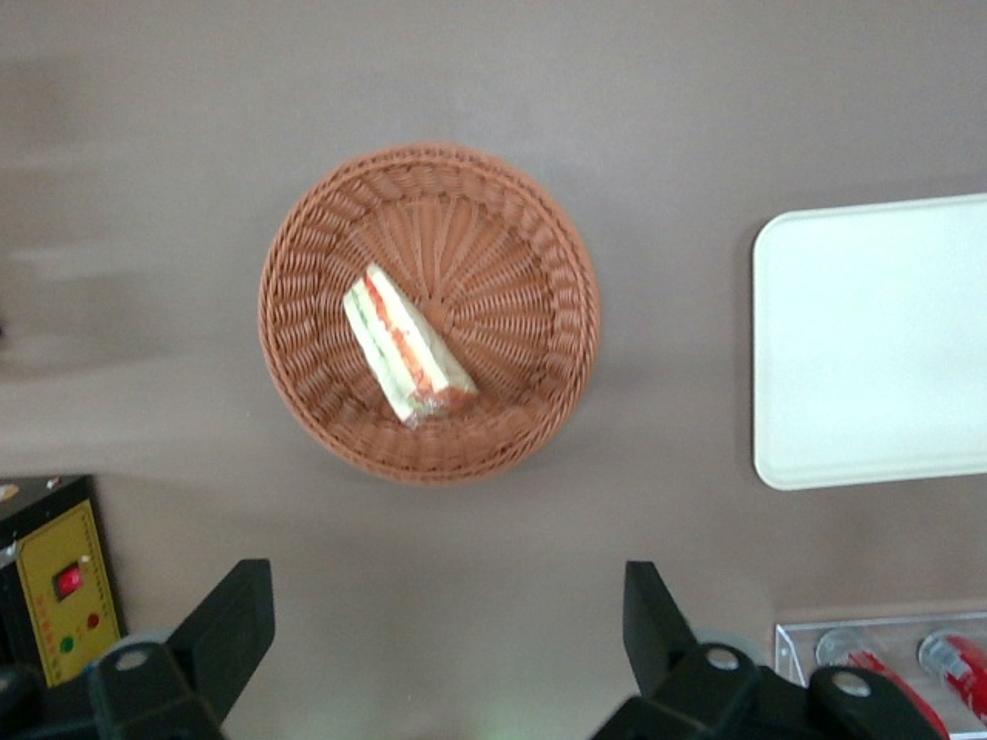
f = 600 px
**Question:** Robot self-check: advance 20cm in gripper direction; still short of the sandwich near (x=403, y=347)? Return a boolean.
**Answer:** True

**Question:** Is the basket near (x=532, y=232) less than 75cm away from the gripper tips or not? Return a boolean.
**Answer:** True

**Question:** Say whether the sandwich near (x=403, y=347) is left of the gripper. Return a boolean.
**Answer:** True

